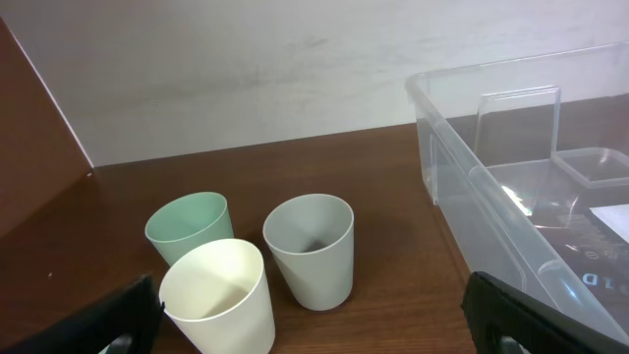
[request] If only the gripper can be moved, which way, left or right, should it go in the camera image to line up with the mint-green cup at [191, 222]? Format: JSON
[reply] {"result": "left"}
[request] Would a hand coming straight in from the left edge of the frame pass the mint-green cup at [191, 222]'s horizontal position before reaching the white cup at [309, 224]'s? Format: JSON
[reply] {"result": "yes"}
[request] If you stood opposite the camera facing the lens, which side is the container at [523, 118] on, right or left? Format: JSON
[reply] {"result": "left"}
